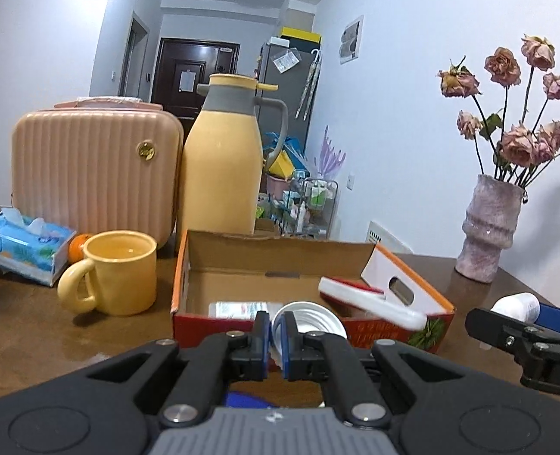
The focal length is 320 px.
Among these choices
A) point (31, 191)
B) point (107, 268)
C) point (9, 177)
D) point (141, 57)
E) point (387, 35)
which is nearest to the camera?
point (107, 268)

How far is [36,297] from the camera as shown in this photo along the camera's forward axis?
33.1 cm

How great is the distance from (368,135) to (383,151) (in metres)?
0.22

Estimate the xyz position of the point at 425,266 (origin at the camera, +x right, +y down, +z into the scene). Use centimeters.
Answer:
(33.5, 8.7, 68.6)

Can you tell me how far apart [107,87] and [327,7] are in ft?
7.49

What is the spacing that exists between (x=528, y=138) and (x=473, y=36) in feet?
2.64

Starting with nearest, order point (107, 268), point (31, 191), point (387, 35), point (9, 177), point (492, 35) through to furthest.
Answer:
point (107, 268), point (31, 191), point (492, 35), point (387, 35), point (9, 177)

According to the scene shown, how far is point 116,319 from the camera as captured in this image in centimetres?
33.9

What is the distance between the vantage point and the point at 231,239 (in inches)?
19.19

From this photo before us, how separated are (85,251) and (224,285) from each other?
210mm

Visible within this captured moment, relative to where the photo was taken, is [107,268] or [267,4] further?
[267,4]

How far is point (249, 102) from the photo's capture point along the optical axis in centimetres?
49.2

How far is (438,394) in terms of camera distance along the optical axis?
59 mm

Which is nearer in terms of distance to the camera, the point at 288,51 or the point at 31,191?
the point at 31,191

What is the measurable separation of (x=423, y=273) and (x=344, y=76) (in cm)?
201.7

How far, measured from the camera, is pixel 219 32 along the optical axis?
157.25 inches

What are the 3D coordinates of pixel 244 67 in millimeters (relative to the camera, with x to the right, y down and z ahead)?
(-505, -2314, 4245)

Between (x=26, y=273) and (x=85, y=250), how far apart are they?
0.424ft

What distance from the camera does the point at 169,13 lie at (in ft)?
12.28

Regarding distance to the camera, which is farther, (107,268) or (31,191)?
(31,191)

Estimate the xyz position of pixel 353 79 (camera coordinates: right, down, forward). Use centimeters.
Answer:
(51.4, -103.2, 203.7)

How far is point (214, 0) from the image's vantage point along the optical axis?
3.62 meters

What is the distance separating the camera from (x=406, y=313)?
273mm
